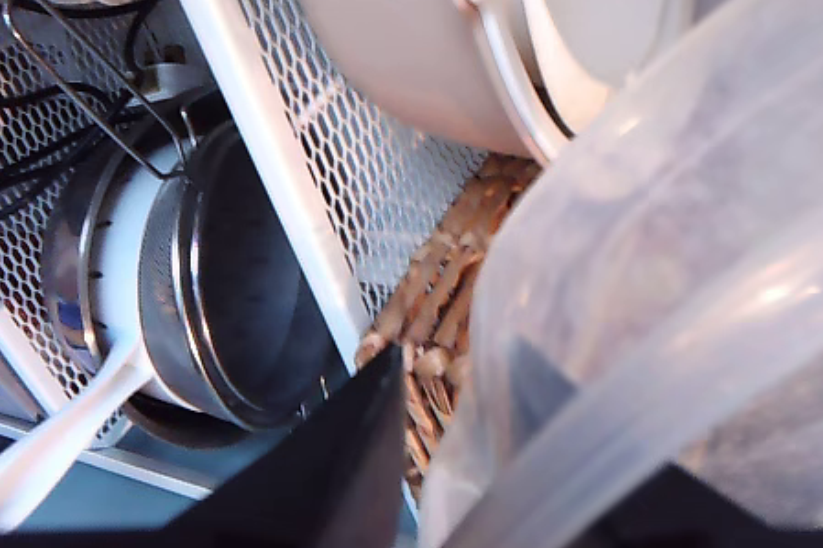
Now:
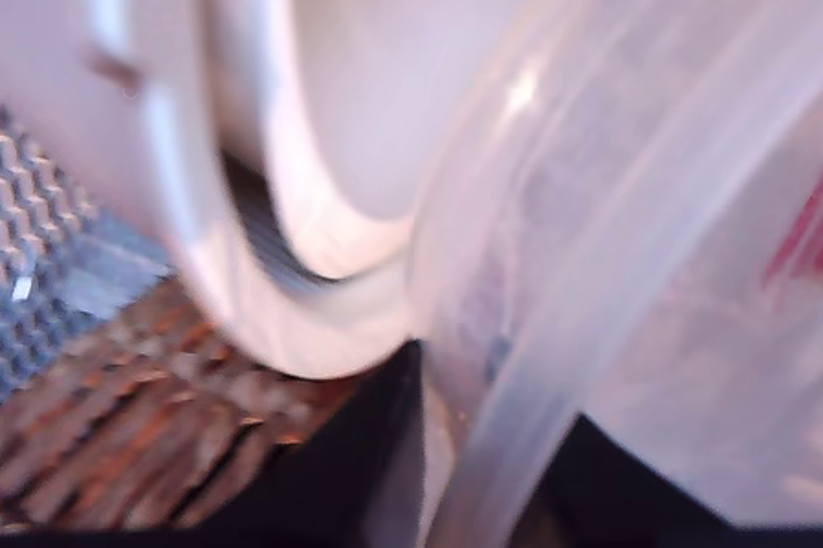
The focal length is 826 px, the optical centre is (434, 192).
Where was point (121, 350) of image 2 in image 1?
[448, 248]
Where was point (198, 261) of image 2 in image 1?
[524, 115]
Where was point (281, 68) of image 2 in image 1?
out of view
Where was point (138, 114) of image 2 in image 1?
[479, 36]
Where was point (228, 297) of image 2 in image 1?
[543, 137]
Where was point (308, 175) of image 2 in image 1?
[560, 60]
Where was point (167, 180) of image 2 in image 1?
[500, 70]
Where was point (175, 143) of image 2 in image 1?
[500, 47]
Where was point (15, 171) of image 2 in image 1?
[356, 143]
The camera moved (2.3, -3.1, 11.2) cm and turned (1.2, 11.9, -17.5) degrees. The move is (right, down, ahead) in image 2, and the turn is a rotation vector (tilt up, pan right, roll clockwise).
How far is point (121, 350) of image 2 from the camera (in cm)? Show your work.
Same point in image 1: (448, 248)
Lens distortion: small
Corrected for the turn = (448, 248) rotated by (-1.2, -11.9, 17.5) degrees = (256, 242)
Shift in x = 256 - 121 = 135 px
Pixels from centre = 256 - 434 = -178 px
Depth = (focal length · move right - pixels from centre · move ahead) / shift = (826 · 2.3 - (-178) · 11.2) / 135 = (1899.8 - (-1993.6)) / 135 = 3893.4 / 135 = 28.8 cm
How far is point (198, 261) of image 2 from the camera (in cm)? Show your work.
Same point in image 1: (524, 115)
Lens distortion: small
Corrected for the turn = (524, 115) rotated by (-1.2, -11.9, 17.5) degrees = (371, 137)
Shift in x = 371 - 198 = 173 px
Pixels from centre = 371 - 434 = -63 px
Depth = (focal length · move right - pixels from centre · move ahead) / shift = (826 · 2.3 - (-63) · 11.2) / 173 = (1899.8 - (-705.6)) / 173 = 2605.4 / 173 = 15.1 cm
